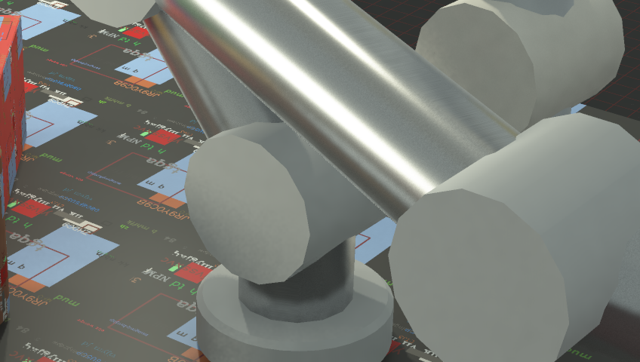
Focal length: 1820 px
### Could you estimate how far the point at (77, 235) is from the camera? Use inches. No need to be exact.
Approximately 51 in.

### Could you estimate how far the point at (164, 289) is from the camera? Use inches. No need to be exact.
Approximately 48 in.

### Could you estimate how far the point at (316, 176) is from the camera? Use inches. No need to be exact.
Approximately 42 in.

### Could you estimate how far the point at (61, 41) is from the camera? Use inches. No need to be exact.
Approximately 63 in.

### Could you estimate how far the point at (301, 268) is from the camera? Use inches. No need to be exact.
Approximately 43 in.

### Could you estimate how far the point at (548, 26) is from the camera? Use inches. No need to be exact.
Approximately 44 in.

### the depth at the point at (616, 127)? Use inches. No need to be exact.
Approximately 34 in.

